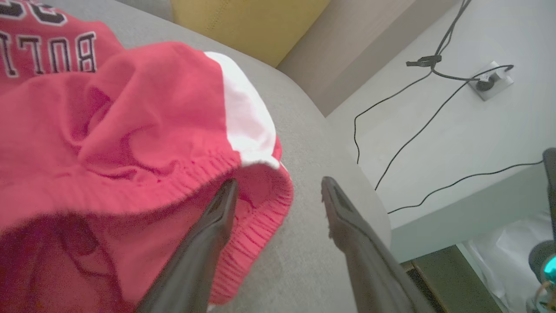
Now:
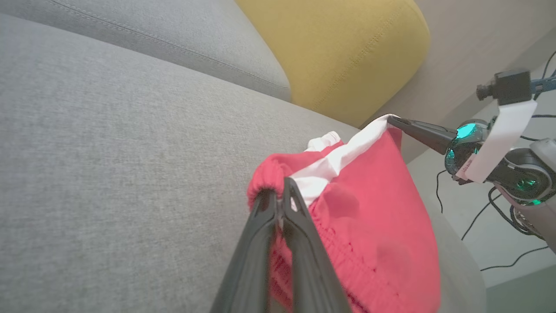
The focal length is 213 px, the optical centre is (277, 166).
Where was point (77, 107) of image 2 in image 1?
out of view
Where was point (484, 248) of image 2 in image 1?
[397, 190]
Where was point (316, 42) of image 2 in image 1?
out of view
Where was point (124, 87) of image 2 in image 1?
out of view
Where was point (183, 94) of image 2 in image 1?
out of view
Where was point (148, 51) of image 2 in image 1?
out of view
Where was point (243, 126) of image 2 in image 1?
out of view
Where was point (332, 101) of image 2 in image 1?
[229, 25]
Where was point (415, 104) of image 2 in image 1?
[335, 36]
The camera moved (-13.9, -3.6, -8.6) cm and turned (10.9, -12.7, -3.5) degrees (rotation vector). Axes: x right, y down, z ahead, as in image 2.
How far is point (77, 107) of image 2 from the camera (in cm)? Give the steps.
Match in image 1: out of view, so can't triangulate
Depth ≈ 13.7 cm
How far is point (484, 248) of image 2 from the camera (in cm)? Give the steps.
Match in image 1: (397, 190)
Lens distortion: too large to triangulate
Depth ≈ 66.5 cm
